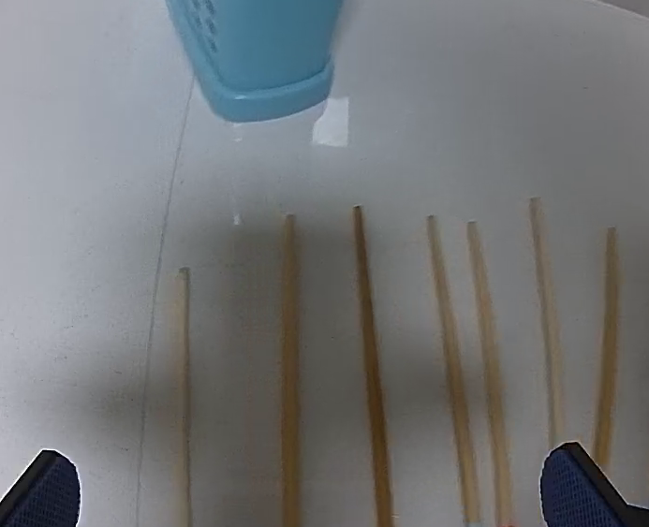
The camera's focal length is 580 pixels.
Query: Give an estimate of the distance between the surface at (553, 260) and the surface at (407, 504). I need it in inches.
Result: Approximately 6.4 inches
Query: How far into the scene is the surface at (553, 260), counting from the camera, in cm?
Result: Approximately 31.8 centimeters
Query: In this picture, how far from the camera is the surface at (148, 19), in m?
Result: Approximately 0.356 meters
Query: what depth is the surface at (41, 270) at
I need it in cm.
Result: Approximately 26.8 centimeters
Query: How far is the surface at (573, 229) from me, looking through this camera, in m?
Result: Approximately 0.330 meters
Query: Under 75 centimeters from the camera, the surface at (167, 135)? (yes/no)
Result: Yes
